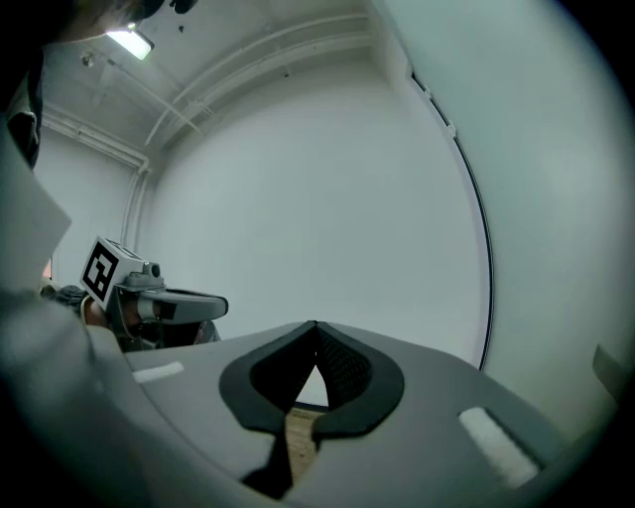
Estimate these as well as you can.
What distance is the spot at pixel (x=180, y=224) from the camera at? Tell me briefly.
47.0 inches, roughly.

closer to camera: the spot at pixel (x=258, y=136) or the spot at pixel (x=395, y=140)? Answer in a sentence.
The spot at pixel (x=395, y=140) sits closer.

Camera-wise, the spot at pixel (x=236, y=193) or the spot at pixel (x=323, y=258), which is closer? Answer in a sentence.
The spot at pixel (x=323, y=258) sits closer.

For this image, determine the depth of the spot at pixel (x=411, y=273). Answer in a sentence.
I'd estimate 27.0 inches.

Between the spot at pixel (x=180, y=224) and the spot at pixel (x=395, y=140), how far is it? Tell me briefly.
approx 78.5 inches

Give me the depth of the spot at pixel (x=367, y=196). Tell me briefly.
30.9 inches.

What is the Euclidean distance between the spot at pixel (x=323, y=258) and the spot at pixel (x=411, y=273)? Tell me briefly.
Close to 18.3 inches.

